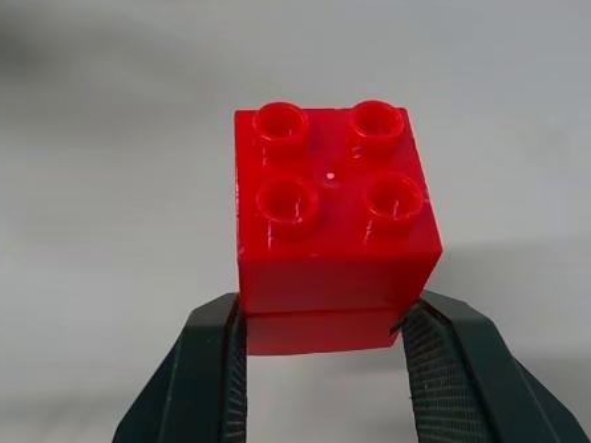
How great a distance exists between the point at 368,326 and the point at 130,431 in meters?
0.049

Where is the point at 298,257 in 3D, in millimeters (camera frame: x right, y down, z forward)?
(0, 6, 78)

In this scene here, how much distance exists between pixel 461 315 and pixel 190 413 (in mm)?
44

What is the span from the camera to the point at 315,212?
7.8 cm

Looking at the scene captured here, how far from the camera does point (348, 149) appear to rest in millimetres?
88

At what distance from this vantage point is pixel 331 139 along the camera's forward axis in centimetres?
8.9

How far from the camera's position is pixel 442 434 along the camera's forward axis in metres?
0.074

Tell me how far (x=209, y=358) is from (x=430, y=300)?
0.134 ft

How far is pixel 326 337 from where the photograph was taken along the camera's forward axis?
100 mm

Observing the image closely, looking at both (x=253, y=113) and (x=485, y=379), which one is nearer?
(x=485, y=379)

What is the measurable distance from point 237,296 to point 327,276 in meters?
0.022

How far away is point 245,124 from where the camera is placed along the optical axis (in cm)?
9.1

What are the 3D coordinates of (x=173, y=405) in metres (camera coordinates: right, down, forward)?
(-0.015, 0.023, 0.063)

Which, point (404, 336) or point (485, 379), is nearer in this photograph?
point (485, 379)

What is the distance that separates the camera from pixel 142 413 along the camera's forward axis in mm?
65

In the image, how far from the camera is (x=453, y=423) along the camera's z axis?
0.230 feet

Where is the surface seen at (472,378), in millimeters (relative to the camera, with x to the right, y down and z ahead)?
(23, 20, 67)

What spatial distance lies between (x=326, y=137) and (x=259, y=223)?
2.0 cm

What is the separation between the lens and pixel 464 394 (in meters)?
0.067

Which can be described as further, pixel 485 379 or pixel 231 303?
pixel 231 303
